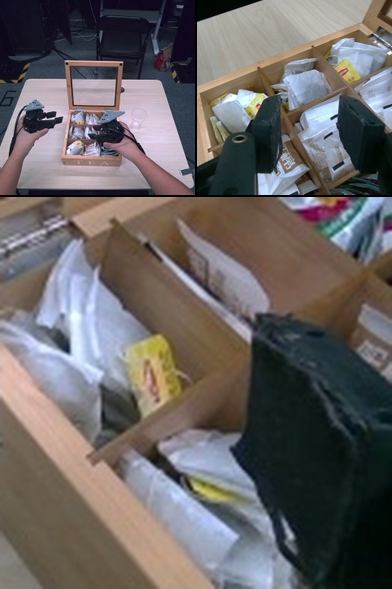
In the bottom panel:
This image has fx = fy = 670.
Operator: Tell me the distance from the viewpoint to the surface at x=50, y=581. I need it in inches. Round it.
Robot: 9 in.
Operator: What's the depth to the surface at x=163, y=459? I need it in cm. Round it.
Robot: 21 cm.
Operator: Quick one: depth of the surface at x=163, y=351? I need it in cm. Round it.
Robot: 23 cm.
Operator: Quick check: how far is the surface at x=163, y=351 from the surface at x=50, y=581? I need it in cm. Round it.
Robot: 9 cm.
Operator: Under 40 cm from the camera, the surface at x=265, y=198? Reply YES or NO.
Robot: YES.
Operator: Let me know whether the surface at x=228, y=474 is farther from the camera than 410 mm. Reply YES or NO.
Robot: NO.
